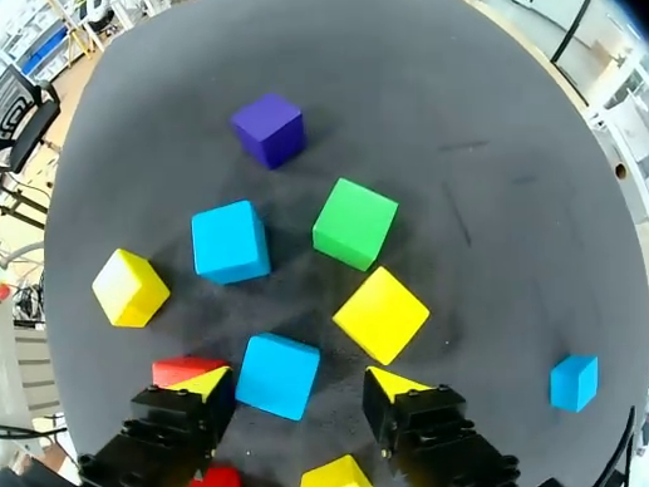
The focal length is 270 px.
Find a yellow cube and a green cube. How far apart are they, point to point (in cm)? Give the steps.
Yellow cube: at (383, 314), depth ≈ 10.2 cm
Green cube: at (357, 224), depth ≈ 11.1 cm
Offset across the image ≈ 3.9 cm
Depth offset = 11.1 - 10.2 = 0.9 cm
Straight-line distance = √(offset across the image² + depth offset²) = √(3.9² + 0.9²) = 4.0 cm
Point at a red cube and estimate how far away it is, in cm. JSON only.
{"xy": [181, 367], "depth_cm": 10.3}
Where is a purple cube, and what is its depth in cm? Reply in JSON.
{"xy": [269, 128], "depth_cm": 12.5}
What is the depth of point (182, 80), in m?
0.178
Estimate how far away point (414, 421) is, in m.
0.066
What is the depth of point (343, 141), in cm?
15.3
